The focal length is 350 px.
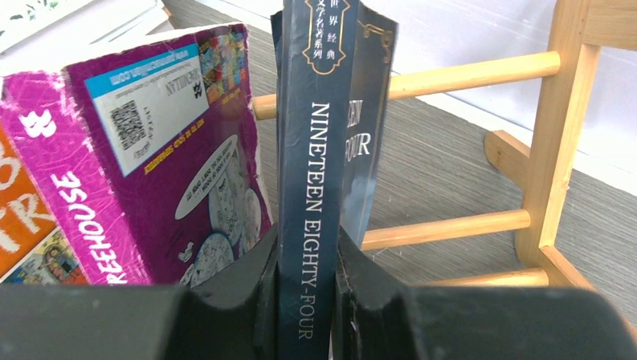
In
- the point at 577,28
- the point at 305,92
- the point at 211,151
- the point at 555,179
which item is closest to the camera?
the point at 305,92

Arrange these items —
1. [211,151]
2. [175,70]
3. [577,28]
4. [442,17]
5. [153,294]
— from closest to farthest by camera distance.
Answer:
[153,294]
[175,70]
[211,151]
[577,28]
[442,17]

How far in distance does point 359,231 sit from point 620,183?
0.995 ft

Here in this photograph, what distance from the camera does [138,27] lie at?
350mm

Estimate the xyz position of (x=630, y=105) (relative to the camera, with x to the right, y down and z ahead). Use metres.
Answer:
(0.238, -0.057, 0.267)

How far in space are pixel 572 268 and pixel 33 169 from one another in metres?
0.298

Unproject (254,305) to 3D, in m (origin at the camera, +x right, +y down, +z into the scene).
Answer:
(-0.014, 0.028, 0.077)

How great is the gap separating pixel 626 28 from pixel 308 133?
17.9 cm

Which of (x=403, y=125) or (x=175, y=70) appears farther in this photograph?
(x=403, y=125)

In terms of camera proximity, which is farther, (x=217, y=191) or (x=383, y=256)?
(x=383, y=256)

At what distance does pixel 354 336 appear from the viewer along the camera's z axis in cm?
6.6

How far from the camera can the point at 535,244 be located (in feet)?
0.864

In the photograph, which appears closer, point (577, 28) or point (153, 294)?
point (153, 294)

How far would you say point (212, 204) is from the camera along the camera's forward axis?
0.159m

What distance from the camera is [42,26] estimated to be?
12.25 inches

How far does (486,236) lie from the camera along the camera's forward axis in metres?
0.306

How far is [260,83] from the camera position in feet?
1.190

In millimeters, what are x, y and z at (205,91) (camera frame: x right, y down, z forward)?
(-51, -40, 155)

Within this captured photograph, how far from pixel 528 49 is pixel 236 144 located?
23.2 cm

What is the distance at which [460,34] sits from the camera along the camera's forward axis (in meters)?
0.287

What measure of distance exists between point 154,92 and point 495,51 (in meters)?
0.270

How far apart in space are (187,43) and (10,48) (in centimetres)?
29.3

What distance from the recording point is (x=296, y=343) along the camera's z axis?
97mm
